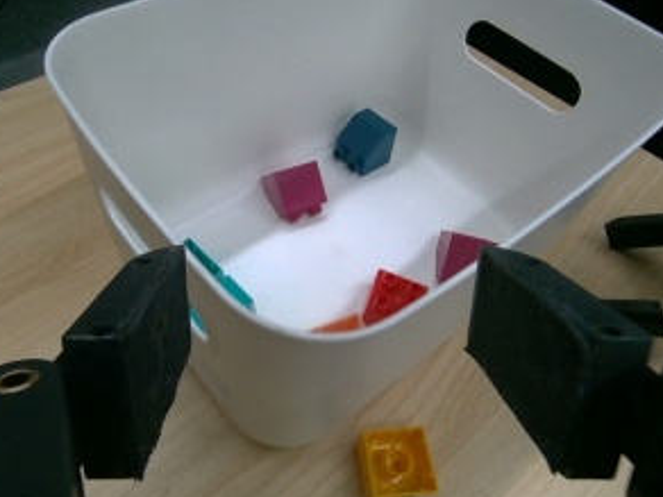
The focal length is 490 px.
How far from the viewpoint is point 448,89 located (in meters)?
0.354

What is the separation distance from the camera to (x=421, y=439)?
0.814 feet

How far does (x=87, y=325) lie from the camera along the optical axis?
0.068 meters

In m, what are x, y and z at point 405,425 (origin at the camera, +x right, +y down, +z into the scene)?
(0.040, 0.097, 0.272)

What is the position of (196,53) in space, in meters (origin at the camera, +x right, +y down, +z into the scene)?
(-0.069, -0.100, 0.247)

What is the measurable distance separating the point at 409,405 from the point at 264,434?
92 millimetres

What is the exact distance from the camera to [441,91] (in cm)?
35.9

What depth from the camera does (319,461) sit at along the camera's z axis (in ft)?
0.828

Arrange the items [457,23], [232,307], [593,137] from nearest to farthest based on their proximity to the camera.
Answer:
[232,307], [593,137], [457,23]

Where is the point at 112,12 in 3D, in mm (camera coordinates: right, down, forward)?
(-92, -100, 200)

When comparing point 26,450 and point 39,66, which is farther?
point 39,66

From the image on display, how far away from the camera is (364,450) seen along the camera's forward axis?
0.240 m

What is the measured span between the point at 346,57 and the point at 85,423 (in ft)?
1.001

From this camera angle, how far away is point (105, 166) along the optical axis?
0.510 ft

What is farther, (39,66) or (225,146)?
(39,66)

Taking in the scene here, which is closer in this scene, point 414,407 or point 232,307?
point 232,307

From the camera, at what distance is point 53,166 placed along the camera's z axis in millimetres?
335

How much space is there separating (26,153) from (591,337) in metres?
0.380

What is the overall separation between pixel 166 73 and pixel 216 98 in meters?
0.040

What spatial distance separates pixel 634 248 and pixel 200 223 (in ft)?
1.028

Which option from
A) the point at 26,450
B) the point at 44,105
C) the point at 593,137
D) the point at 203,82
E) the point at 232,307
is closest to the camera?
the point at 26,450

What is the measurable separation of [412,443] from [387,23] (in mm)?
259

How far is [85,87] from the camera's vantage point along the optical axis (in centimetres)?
20.7
